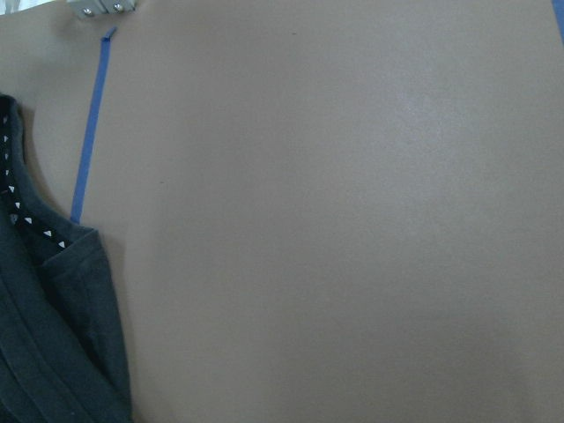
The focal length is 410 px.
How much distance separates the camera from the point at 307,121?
0.331 metres

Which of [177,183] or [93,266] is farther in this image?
[177,183]

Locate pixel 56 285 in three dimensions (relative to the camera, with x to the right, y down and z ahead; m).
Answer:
(-0.170, 0.056, 0.306)

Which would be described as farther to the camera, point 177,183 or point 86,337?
point 177,183

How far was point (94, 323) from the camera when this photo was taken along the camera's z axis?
0.952ft

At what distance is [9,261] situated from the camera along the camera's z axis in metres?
0.320

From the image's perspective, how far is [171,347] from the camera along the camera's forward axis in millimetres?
287

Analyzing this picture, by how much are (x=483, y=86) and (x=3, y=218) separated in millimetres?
402

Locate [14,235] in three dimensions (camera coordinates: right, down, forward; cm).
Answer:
(-21.9, 2.1, 33.2)

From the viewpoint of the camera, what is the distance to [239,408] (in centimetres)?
26.6

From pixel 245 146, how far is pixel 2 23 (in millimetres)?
326

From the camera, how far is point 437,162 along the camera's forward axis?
30.1cm

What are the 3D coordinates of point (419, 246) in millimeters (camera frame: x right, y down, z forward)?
(95, 25, 282)

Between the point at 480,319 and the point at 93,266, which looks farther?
the point at 93,266

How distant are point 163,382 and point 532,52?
370mm

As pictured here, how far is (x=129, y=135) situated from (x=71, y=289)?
13.8cm

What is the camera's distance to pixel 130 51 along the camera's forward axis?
1.276 ft

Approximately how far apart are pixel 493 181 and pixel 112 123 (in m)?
0.316

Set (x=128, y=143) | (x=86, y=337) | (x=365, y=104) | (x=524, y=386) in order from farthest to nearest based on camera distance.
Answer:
(x=128, y=143), (x=365, y=104), (x=86, y=337), (x=524, y=386)

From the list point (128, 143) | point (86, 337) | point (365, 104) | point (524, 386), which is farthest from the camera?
point (128, 143)

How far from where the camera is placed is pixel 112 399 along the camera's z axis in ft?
0.904

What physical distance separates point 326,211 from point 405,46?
15.8 centimetres

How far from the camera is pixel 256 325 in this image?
28.3 cm
